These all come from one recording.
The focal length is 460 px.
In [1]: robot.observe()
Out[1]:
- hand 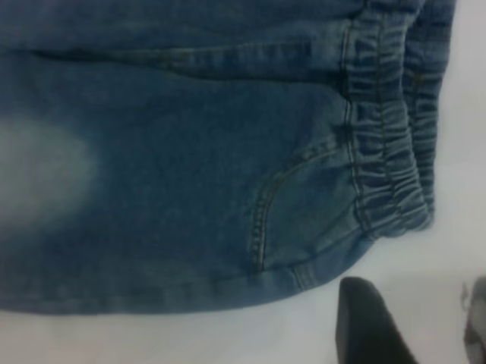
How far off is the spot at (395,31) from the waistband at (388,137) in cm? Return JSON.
{"answer_cm": 7.7}
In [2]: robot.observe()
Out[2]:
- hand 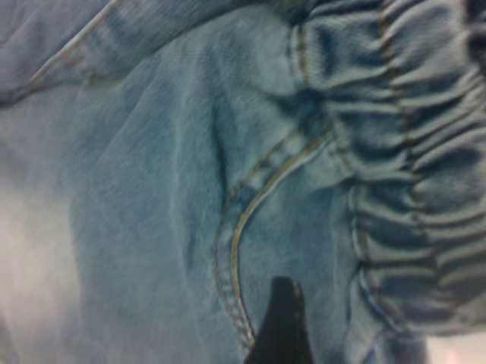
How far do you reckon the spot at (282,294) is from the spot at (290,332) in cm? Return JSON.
{"answer_cm": 1.8}
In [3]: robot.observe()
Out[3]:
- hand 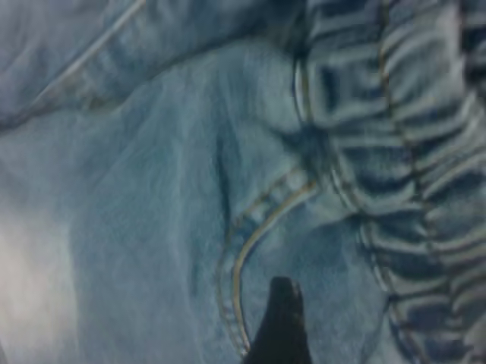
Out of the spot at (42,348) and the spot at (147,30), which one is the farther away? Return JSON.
{"answer": "spot at (42,348)"}
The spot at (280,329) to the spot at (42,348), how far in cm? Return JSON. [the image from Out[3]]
{"answer_cm": 26.5}
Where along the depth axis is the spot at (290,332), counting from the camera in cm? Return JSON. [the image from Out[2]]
{"answer_cm": 9.5}
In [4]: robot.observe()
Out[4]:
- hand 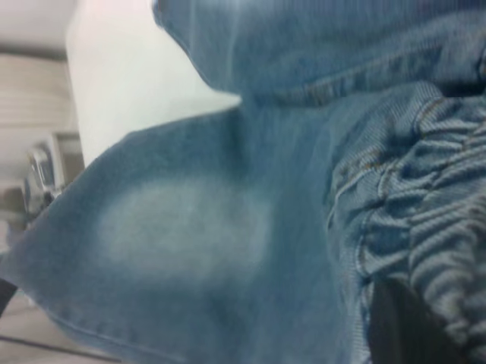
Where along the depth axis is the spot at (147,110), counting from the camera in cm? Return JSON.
{"answer_cm": 61.0}
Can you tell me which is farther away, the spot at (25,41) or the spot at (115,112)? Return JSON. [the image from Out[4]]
{"answer": "spot at (25,41)"}
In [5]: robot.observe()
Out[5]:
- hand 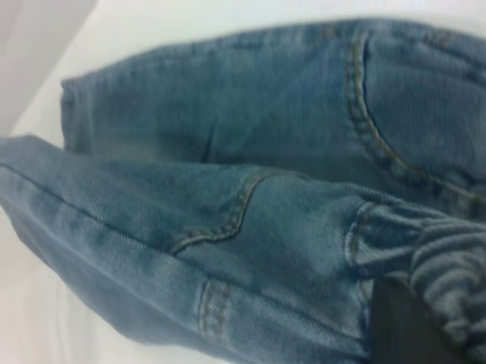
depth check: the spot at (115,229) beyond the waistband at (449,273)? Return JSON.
{"answer": true}
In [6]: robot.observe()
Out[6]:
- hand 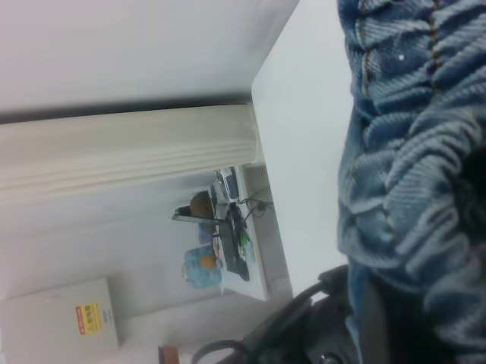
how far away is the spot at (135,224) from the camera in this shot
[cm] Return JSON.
{"answer_cm": 354.3}
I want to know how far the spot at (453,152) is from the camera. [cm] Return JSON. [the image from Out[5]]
{"answer_cm": 20.6}
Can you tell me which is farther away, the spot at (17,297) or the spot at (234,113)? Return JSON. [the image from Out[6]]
{"answer": "spot at (17,297)"}
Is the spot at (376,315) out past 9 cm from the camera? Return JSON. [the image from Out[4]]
{"answer": true}
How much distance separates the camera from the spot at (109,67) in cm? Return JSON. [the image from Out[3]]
{"answer_cm": 20.4}
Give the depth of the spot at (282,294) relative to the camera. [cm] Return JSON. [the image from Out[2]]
{"answer_cm": 11.2}
